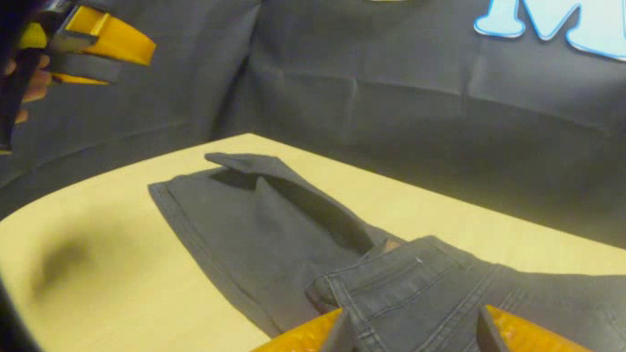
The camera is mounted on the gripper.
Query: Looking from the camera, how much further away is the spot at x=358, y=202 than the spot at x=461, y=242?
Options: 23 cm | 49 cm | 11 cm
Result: 11 cm
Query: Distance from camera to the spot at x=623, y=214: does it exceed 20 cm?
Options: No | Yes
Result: Yes
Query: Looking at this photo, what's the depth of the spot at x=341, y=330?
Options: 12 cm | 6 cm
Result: 12 cm
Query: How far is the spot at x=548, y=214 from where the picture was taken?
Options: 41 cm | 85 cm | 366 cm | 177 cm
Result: 41 cm
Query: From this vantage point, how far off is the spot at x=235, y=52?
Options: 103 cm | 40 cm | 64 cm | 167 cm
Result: 103 cm
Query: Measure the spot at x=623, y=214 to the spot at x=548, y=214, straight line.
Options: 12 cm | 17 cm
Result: 17 cm
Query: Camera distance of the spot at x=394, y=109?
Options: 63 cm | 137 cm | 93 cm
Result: 63 cm
